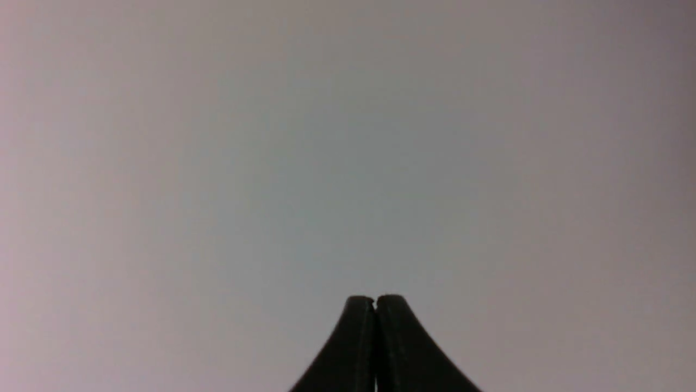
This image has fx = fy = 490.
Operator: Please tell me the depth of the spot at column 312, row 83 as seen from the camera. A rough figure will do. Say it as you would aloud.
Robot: thirty-six centimetres
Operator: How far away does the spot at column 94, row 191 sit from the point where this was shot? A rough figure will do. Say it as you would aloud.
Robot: thirty-five centimetres
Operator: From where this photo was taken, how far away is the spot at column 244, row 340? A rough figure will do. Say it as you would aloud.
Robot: thirty-seven centimetres
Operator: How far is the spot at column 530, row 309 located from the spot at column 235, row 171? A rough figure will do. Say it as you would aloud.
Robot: twenty-five centimetres
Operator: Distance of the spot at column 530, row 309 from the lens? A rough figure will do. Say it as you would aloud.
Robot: thirty-nine centimetres
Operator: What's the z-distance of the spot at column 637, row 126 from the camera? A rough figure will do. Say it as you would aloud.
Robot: thirty-nine centimetres
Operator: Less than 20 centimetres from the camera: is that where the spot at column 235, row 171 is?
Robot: no
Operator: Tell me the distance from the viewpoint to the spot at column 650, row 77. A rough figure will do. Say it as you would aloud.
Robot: thirty-eight centimetres
